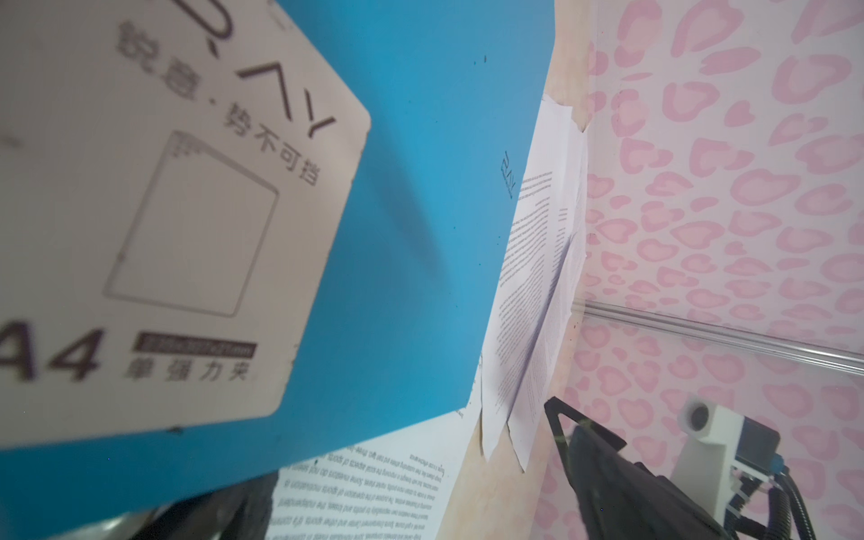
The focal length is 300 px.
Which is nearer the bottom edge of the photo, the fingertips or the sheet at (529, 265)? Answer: The fingertips are closer to the bottom edge than the sheet at (529, 265).
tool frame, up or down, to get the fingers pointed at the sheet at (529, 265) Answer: The gripper should go down.
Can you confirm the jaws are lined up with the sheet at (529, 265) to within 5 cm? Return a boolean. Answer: false
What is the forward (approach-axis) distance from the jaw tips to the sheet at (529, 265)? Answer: 8.8 in in the pointing direction.
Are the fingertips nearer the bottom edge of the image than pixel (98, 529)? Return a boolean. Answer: False.
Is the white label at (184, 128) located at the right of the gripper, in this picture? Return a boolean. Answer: false
